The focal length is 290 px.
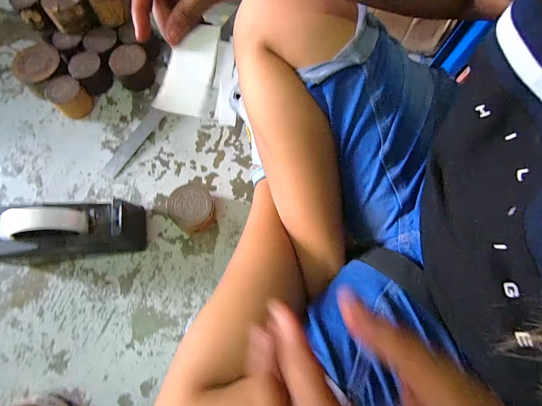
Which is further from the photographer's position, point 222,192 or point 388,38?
point 222,192

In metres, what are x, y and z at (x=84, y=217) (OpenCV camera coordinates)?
(-0.263, 0.020, 0.397)

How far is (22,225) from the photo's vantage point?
0.353m

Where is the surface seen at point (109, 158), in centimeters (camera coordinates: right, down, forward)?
(-29.8, -8.2, 52.0)

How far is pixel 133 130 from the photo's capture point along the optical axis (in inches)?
21.27

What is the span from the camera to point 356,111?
0.352 meters

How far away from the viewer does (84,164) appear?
20.30 inches

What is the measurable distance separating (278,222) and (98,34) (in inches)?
19.94

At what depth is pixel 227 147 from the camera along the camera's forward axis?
0.544 m

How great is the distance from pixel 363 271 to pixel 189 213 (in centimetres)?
26.0

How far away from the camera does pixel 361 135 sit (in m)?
0.364

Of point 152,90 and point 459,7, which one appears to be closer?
point 459,7

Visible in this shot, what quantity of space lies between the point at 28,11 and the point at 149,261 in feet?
1.696

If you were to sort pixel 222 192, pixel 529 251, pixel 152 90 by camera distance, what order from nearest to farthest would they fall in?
pixel 529 251, pixel 222 192, pixel 152 90

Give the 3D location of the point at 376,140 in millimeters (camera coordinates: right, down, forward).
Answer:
(125, -76, 362)

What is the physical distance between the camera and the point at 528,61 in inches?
7.45

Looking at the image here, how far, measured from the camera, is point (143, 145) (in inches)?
20.98

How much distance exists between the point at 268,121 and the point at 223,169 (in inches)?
7.22

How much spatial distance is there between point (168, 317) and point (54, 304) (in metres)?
0.180

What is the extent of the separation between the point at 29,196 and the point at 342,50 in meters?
0.557

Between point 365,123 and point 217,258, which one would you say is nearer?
point 365,123

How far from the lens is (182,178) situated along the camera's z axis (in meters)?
0.517

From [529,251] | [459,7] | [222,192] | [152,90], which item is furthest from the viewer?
[152,90]
